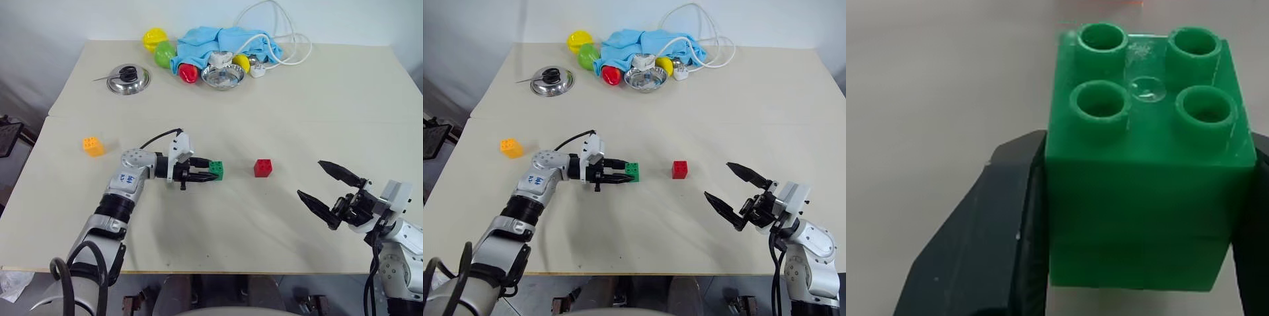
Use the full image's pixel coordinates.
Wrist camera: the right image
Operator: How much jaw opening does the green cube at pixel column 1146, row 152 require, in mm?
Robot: 32 millimetres
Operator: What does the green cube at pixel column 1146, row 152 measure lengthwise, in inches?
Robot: 1.9 inches
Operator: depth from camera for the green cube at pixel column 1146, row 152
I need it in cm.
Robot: 8.2 centimetres
